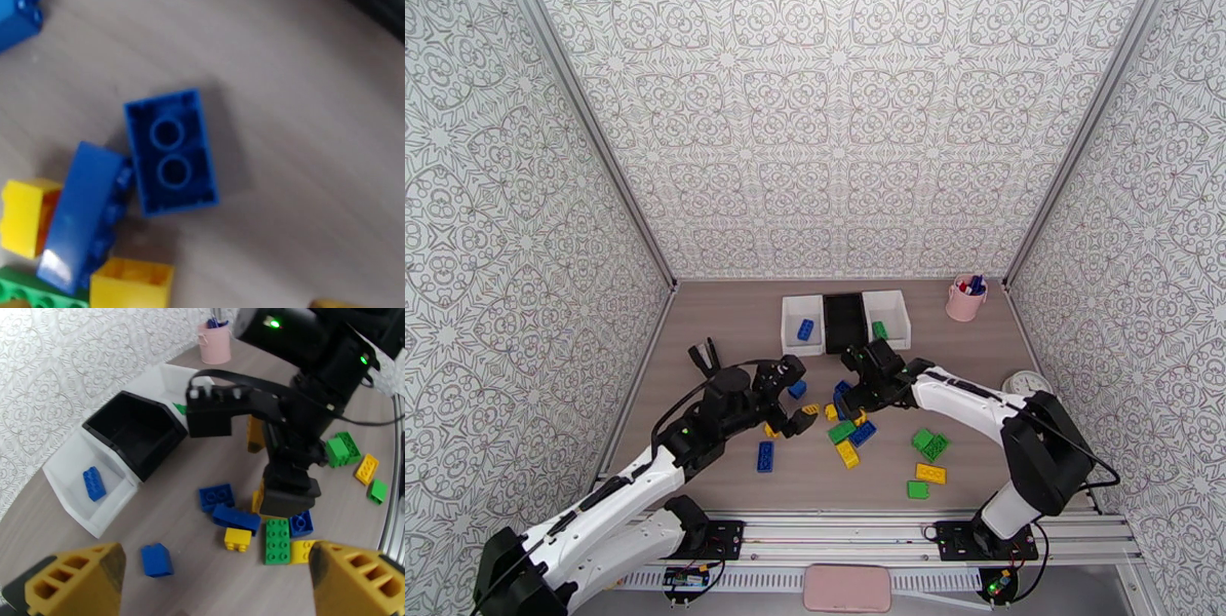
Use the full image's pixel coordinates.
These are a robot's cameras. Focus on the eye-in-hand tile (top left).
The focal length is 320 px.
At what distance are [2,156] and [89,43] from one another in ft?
0.262

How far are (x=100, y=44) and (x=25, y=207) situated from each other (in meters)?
0.091

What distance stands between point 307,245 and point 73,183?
113mm

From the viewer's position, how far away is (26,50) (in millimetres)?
153

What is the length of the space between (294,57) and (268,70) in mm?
16

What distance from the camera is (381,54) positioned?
15.1 centimetres

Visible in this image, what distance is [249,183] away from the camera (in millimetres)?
149

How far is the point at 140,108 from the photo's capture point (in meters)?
0.132

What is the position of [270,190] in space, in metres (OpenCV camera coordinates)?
(0.032, 0.017, 0.148)

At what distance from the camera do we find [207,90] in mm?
151

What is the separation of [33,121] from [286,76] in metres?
0.134

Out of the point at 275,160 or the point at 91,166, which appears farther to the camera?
the point at 275,160

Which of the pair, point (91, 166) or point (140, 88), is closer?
point (91, 166)

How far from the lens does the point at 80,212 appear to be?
0.387ft

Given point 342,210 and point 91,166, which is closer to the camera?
point 91,166

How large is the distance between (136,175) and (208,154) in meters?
0.031

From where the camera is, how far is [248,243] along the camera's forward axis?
14.7 centimetres

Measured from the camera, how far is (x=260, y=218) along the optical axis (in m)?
0.148

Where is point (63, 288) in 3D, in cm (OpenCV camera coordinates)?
(-5.9, 5.8, 11.6)

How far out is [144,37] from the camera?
0.152m

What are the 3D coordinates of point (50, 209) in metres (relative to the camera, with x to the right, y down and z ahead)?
(-0.069, 0.025, 0.130)
